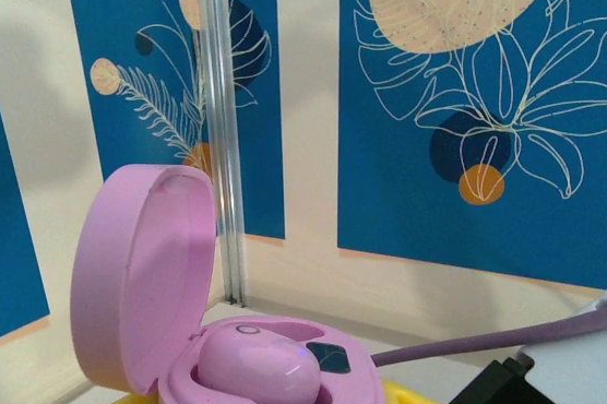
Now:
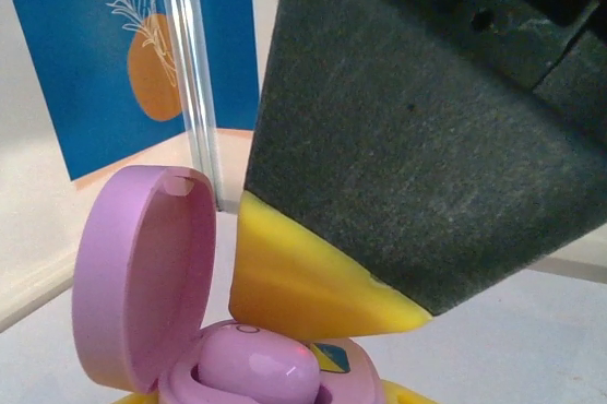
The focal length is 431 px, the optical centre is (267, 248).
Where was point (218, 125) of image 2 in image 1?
[246, 231]
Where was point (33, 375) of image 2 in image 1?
out of view
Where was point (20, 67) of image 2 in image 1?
[94, 191]
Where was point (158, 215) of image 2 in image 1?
moved
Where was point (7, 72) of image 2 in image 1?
[84, 196]
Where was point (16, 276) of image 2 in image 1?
[69, 363]
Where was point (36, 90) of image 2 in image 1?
hidden
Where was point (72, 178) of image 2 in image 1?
hidden
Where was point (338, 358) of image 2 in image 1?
on the gripper
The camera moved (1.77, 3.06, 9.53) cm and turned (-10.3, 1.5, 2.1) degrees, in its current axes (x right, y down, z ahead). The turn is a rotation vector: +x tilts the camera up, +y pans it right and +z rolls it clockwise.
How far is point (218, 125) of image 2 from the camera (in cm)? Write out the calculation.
Match in image 1: (246, 231)
Lens distortion: small
Corrected for the turn = (246, 231) rotated by (10.3, -1.5, -2.1) degrees = (232, 153)
Disparity in y = 153 - 125 = 28 px
Pixels from centre = 153 - 248 = -95 px
Depth = (focal length · move down - pixels from centre · move ahead) / disparity = (431 · 3.06 - (-95) · 9.53) / 28 = (1318.86 - (-905.35)) / 28 = 2224.21 / 28 = 79.4 cm
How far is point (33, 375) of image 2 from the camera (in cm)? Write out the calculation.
Match in image 1: out of view, so can't triangulate
Depth by eye ≈ 45.5 cm
